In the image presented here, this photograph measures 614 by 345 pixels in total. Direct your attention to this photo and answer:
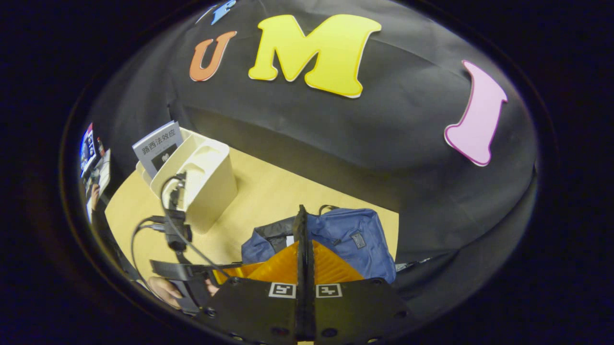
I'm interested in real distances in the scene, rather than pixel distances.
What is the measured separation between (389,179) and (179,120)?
113.0cm

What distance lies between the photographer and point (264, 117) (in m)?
0.446

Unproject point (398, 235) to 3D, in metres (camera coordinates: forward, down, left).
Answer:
(0.573, 0.240, -0.418)

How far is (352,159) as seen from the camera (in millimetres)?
413

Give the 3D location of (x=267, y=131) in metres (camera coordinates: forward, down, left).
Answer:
(0.474, -0.206, 0.116)

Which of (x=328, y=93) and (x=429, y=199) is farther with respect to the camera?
(x=429, y=199)

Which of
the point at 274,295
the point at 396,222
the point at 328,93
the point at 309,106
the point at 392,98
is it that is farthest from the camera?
the point at 396,222

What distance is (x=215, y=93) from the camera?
1.465 feet

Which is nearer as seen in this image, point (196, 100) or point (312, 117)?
point (312, 117)

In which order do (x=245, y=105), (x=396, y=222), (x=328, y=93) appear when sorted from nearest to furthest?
(x=328, y=93), (x=245, y=105), (x=396, y=222)

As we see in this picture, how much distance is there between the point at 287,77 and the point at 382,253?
23.17 inches

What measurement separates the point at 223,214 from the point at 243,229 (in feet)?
0.293

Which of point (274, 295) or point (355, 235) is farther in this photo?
point (355, 235)

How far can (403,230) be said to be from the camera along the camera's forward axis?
53.8 centimetres

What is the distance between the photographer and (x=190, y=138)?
39.1cm

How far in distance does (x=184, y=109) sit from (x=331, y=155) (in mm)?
819

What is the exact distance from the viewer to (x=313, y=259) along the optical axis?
10.5 cm

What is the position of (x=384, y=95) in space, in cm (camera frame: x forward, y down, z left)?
(25.8, -23.1, -17.9)

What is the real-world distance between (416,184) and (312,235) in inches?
13.08

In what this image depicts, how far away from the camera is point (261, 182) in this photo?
54.3cm

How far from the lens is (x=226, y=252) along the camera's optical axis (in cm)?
36.7

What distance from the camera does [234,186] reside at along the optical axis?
18.01 inches

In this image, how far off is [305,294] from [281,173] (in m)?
0.542
